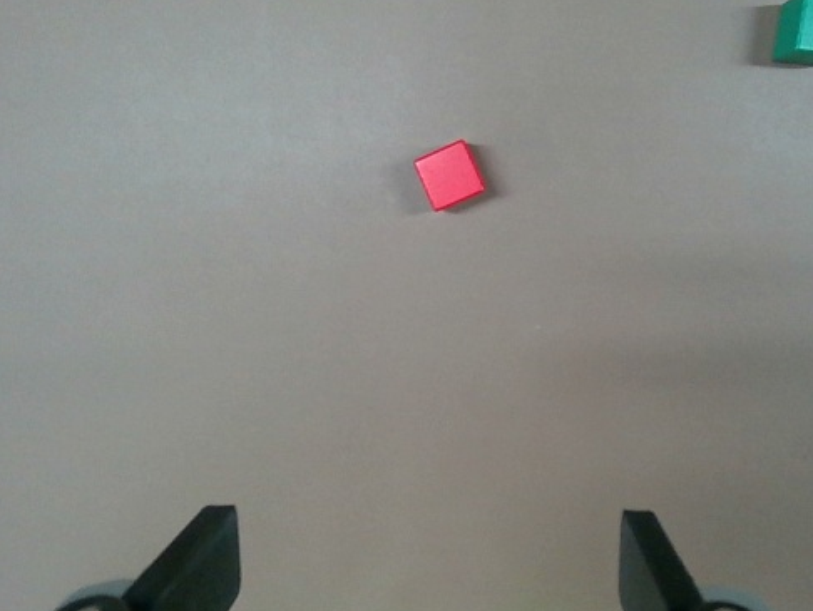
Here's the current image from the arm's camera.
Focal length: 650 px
The fingertips would come level with the red block after a forward move of 42cm.
To line up on the red block, the camera view shows the gripper should go up.
